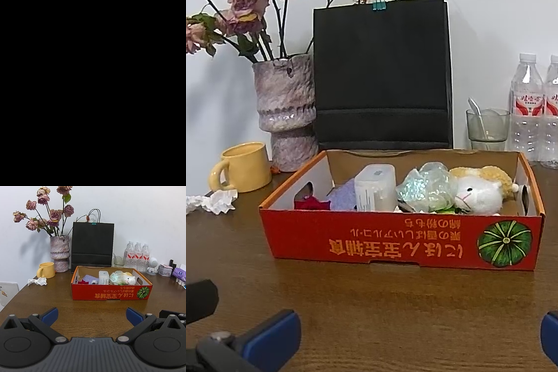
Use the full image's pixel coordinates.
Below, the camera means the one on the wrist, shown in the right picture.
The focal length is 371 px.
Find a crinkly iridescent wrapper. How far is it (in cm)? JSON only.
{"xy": [426, 186], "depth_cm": 47.1}
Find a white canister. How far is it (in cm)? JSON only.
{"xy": [374, 186], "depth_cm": 45.0}
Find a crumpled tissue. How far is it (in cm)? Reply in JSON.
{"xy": [211, 202], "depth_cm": 59.2}
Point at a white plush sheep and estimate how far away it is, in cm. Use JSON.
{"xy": [478, 196], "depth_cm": 46.8}
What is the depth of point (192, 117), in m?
0.85
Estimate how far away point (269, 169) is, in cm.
69.6
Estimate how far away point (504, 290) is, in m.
0.39
